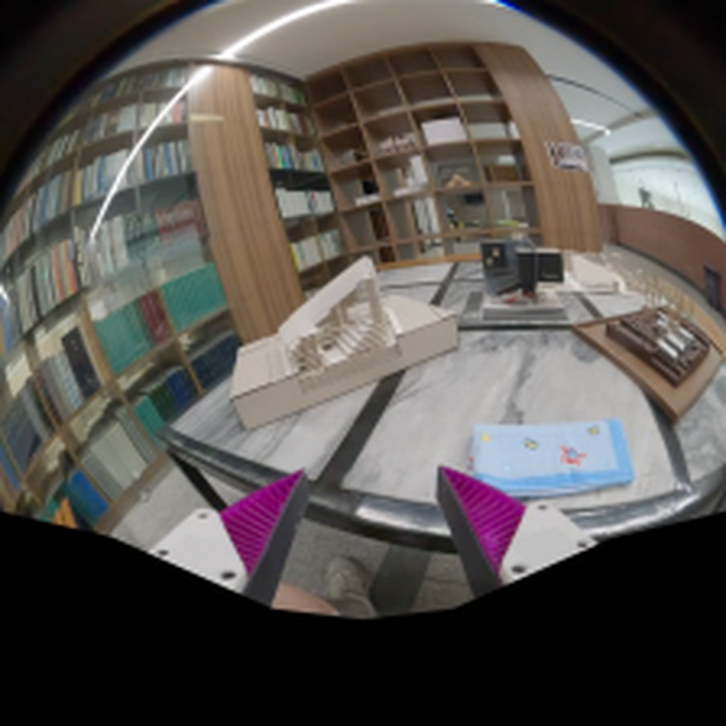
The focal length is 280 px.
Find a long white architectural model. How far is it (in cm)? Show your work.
Location: (348, 335)
Opposite edges: (318, 295), (356, 388)
Size in pixels = sqrt((356 - 318)**2 + (388 - 295)**2) = 100 px
Actual size ~ 22.8 cm
Distance from the camera = focal length * actual size / size in pixels = 280 * 22.8 / 100 = 63.8 cm
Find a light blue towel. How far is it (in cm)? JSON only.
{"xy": [578, 458], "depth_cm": 28.4}
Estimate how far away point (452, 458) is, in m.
0.388
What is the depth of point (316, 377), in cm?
58.8
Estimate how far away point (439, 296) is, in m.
1.118
